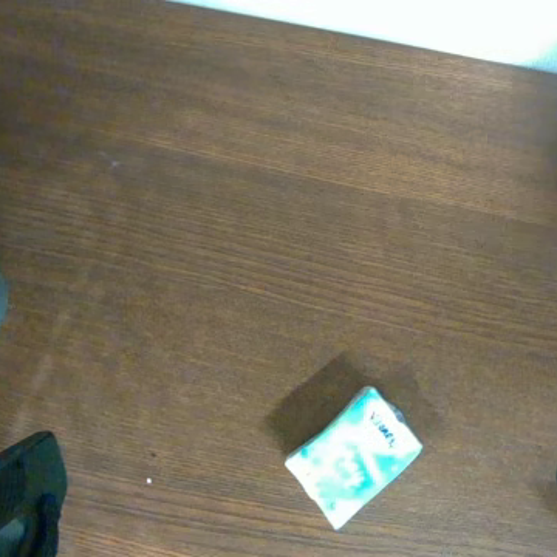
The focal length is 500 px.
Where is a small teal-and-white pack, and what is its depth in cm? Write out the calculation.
Location: (353, 458)
Edges: (311, 495), (400, 414)
Size in pixels = √((400 - 311)² + (495 - 414)²) = 120 px
True size ≈ 7.6 cm
Distance from the camera = focal length × true size / size in pixels = 500 × 7.6 / 120 = 31.7 cm
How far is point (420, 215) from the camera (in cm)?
40.1
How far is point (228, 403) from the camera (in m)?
0.353
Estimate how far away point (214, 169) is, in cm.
40.6
